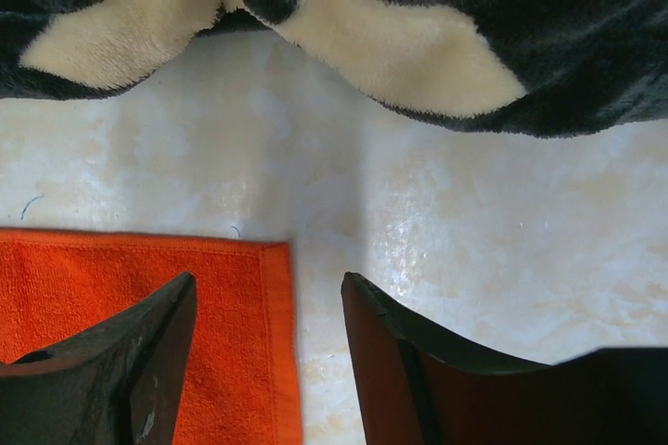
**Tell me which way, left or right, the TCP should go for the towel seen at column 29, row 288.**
left

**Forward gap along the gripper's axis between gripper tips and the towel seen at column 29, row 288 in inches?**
Estimated 1.2 in.

